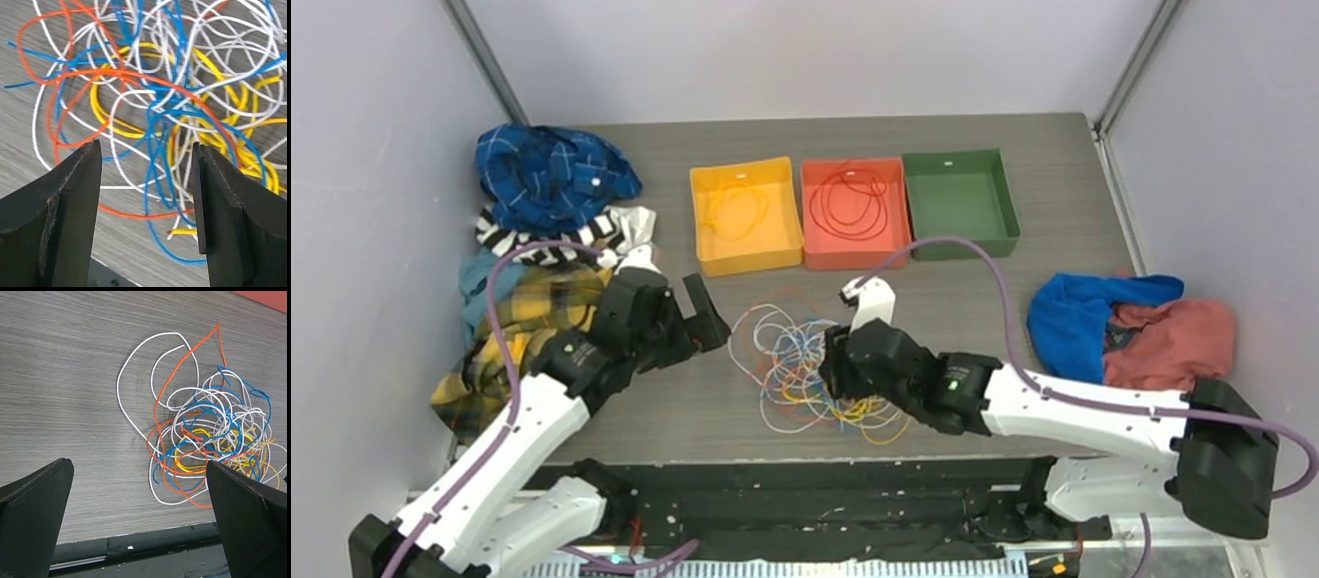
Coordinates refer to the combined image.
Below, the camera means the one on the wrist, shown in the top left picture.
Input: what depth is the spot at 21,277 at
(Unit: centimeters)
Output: 7 cm
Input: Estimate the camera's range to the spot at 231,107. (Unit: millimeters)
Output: 224 mm
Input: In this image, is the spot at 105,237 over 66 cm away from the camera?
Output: no
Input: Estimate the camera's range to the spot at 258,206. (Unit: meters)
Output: 0.09 m
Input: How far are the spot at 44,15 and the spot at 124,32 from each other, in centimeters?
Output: 6 cm
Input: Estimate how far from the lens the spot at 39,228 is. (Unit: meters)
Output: 0.08 m
